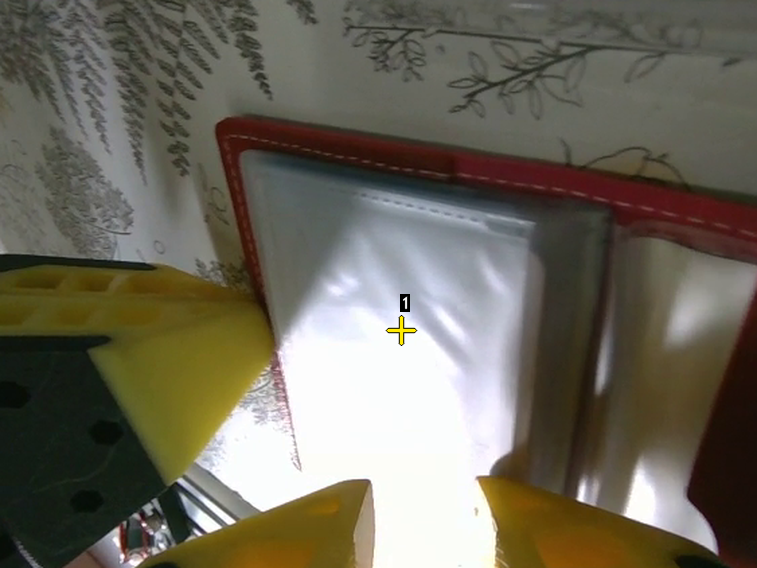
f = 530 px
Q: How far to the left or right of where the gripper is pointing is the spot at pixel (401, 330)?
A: Left by 4 mm.
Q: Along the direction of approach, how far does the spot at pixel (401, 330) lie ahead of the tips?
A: 8 mm.
